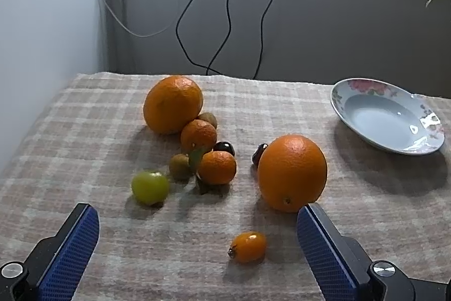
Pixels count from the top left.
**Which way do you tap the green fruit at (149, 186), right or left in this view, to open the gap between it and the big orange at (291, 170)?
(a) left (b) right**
(a)

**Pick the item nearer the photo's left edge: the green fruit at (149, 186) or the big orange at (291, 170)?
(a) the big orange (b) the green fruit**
(b)

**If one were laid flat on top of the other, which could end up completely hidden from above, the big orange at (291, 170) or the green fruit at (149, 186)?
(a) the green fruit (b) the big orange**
(a)

